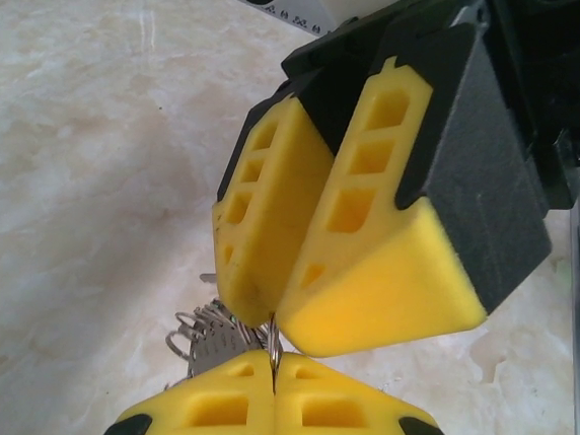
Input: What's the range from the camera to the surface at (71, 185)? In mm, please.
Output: 327 millimetres
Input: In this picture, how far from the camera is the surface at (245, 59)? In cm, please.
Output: 50.0 centimetres
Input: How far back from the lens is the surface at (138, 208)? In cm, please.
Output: 32.9 centimetres
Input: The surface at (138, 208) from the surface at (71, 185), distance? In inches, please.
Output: 2.4 inches
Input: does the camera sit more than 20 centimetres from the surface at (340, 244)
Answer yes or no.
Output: No
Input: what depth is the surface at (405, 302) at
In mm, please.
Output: 77 millimetres
